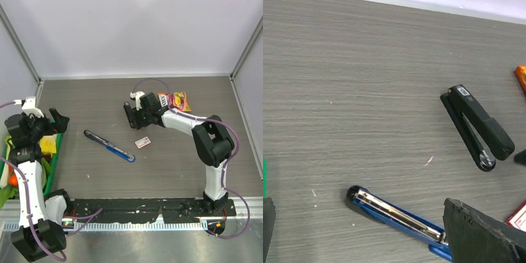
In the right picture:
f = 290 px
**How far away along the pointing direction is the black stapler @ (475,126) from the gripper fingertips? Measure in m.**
0.264

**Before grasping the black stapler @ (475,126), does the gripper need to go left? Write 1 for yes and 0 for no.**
0

